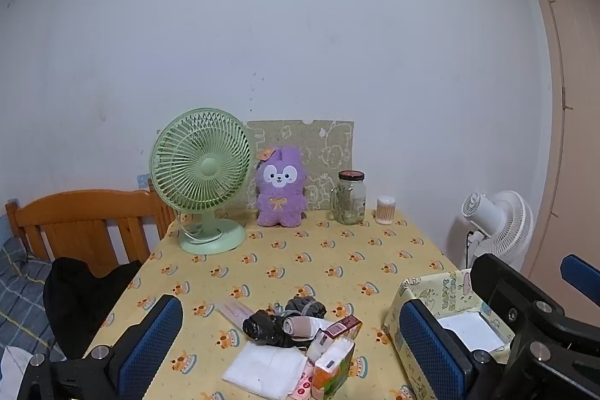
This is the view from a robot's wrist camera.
width (the purple plush at (281, 177)) (meters) ... 0.122
longest extent of the purple plush at (281, 177) (meters) ... 0.219
